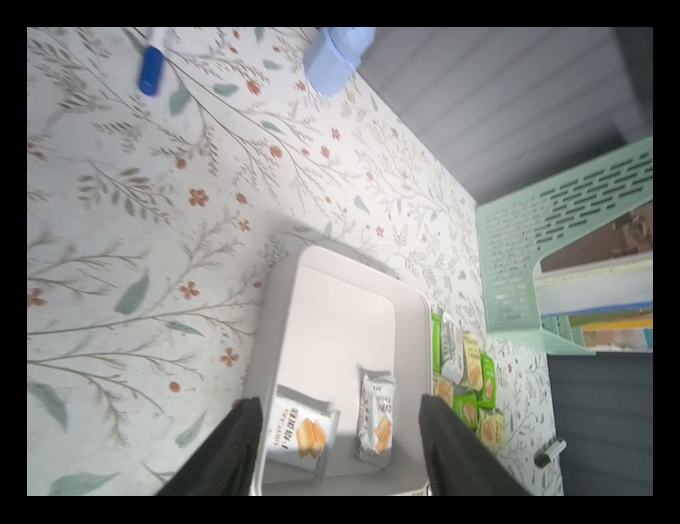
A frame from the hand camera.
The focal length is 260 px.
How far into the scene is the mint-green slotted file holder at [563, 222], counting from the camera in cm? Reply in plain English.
The depth is 45.9 centimeters.

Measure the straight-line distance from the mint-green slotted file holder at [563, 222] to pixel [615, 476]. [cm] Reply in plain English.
It's about 52.0 centimeters.

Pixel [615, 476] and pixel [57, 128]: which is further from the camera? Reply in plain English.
Pixel [615, 476] is the more distant one.

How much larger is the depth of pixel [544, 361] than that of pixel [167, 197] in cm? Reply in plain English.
Estimated 42.7 centimeters.

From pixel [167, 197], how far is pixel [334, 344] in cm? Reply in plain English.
About 20.6 centimeters apart.

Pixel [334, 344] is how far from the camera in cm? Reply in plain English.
The camera is 28.7 centimeters from pixel [334, 344].

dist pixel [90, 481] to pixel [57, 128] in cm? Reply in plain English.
Roughly 22.3 centimeters in a straight line.

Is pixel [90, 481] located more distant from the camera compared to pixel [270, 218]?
no

